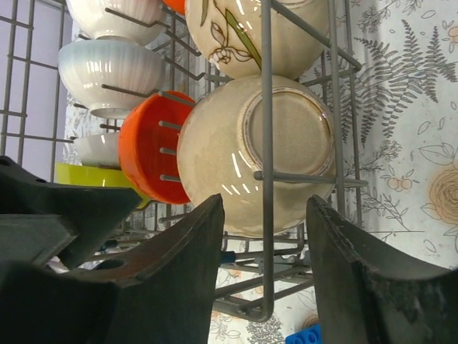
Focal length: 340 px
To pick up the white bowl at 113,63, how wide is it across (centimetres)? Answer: 10.8 cm
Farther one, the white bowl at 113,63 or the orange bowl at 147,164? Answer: the white bowl
